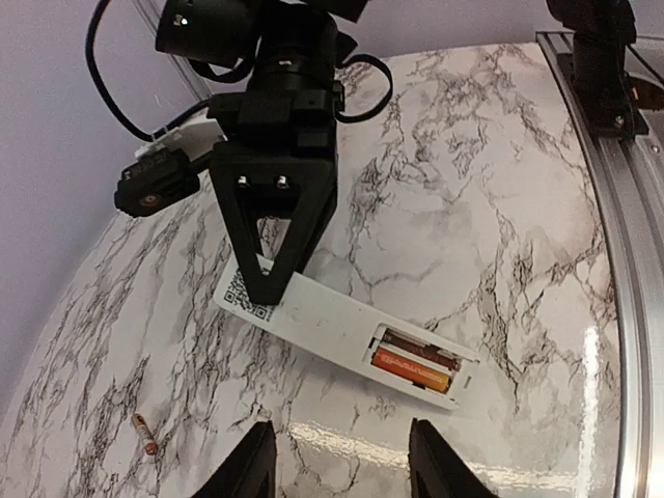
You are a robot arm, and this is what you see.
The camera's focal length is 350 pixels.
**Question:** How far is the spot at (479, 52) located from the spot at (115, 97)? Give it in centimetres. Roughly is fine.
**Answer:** 67 cm.

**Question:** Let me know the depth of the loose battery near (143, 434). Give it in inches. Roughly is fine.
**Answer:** 9 in.

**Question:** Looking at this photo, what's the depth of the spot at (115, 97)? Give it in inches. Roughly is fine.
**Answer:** 22 in.

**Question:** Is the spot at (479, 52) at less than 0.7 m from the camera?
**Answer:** Yes.

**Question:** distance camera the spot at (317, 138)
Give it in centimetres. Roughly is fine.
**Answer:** 16 cm.

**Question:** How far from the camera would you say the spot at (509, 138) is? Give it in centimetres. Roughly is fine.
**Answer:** 31 cm.

